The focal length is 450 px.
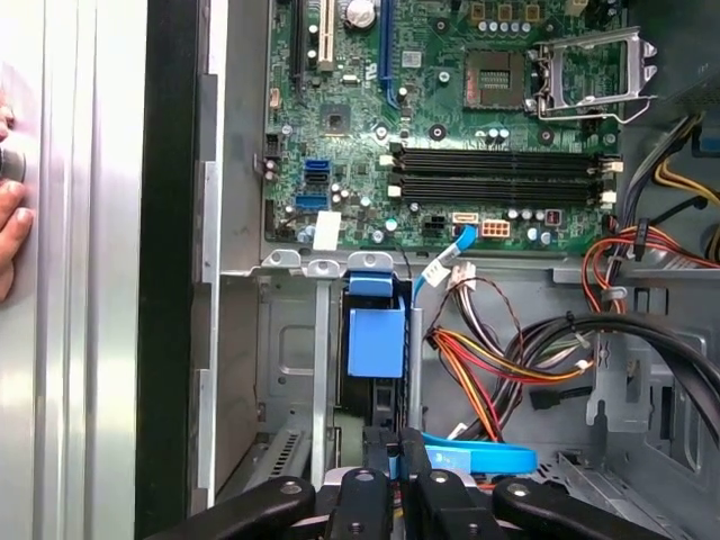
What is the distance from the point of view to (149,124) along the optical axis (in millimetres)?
157

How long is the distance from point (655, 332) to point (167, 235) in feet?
0.802

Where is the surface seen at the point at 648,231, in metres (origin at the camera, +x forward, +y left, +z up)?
(0.274, -0.179, 0.028)

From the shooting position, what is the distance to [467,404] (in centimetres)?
32.5

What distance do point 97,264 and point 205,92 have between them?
0.235 m

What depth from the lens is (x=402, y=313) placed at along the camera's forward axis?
0.172 meters

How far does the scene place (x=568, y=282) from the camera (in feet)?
1.042

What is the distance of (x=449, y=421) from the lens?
12.77 inches

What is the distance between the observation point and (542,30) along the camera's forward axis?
306 millimetres

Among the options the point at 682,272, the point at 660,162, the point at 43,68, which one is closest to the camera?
the point at 682,272

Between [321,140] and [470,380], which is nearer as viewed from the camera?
[470,380]

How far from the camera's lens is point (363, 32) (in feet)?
1.019

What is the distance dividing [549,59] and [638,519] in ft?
0.953

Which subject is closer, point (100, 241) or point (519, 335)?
point (519, 335)

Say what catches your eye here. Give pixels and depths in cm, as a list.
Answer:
- disk (374, 338): 17.1 cm

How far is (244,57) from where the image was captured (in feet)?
0.871

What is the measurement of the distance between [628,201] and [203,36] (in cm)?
28.0

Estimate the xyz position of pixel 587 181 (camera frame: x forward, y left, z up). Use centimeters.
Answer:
(30.2, -15.6, 6.5)
